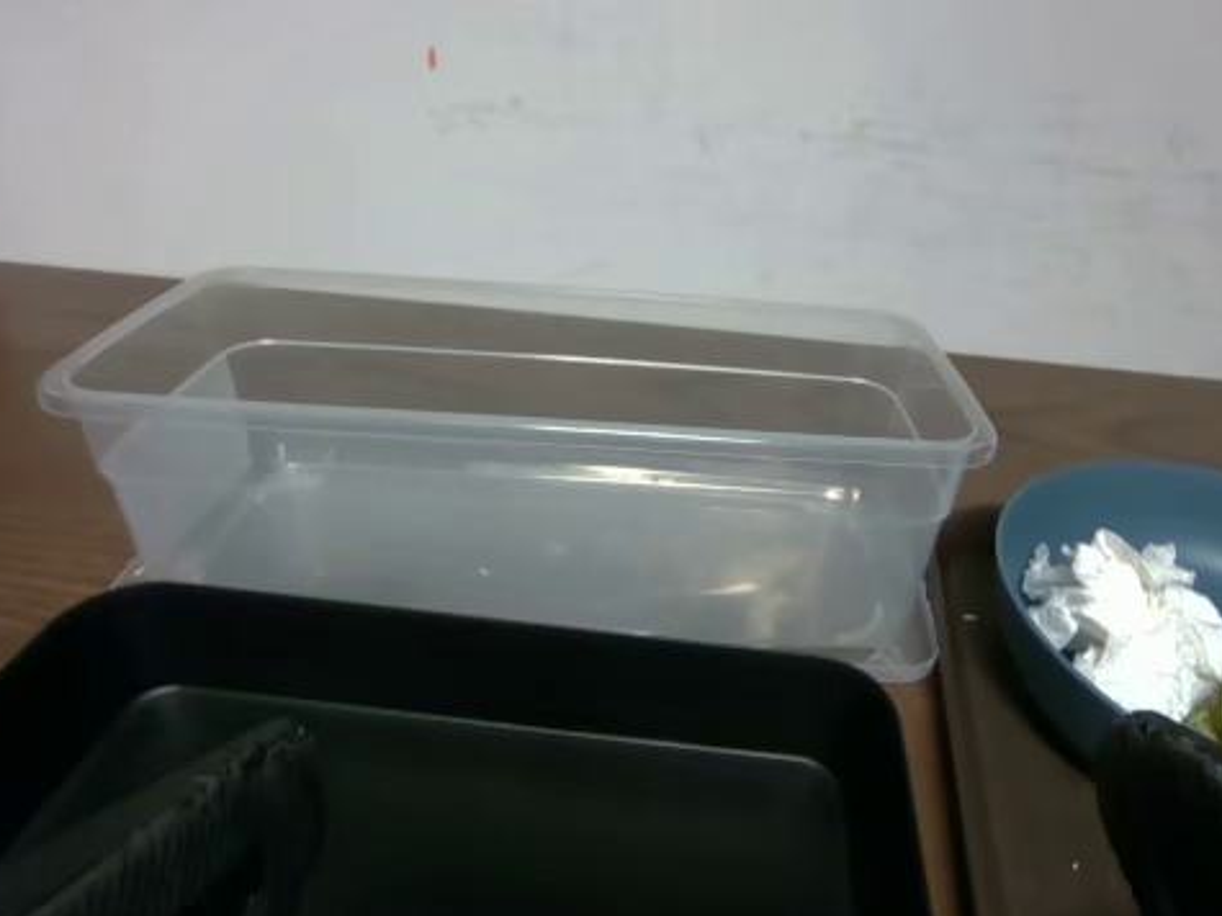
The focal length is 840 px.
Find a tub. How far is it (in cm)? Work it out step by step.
Pixel: (523, 436)
Edge pixels: (42, 381), (952, 505)
Size in the image = √((952 − 42)² + (505 − 381)²) = 918 px
Actual size ≈ 30.5 cm
Depth = focal length × actual size ÷ size in the image = 840 × 30.5 ÷ 918 = 27.9 cm
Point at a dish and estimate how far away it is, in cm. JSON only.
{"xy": [1164, 515], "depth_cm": 39.4}
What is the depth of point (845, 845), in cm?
26.5
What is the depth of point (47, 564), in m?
0.34
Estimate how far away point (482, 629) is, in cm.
27.8
